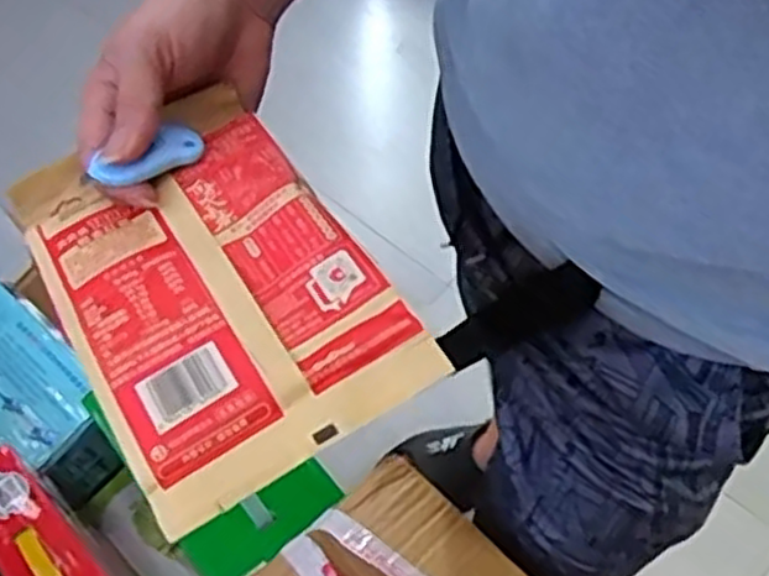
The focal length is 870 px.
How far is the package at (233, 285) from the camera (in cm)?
39.0
